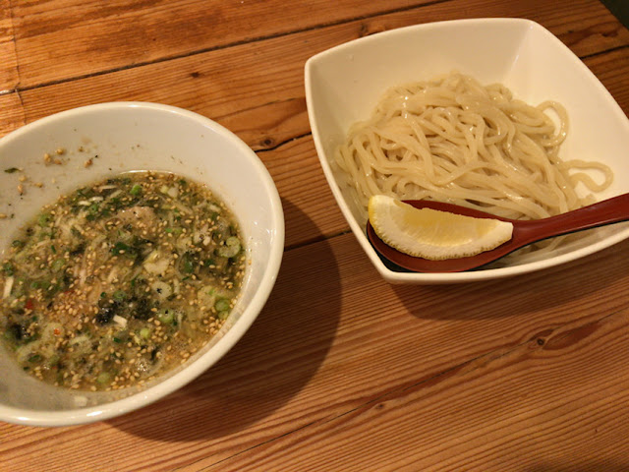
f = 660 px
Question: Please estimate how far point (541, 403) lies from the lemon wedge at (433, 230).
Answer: 9.7 centimeters.

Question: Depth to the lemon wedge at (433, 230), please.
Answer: 31.4 centimeters.

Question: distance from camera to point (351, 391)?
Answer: 31.3 centimeters.

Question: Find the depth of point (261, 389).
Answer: 31.2 centimeters.

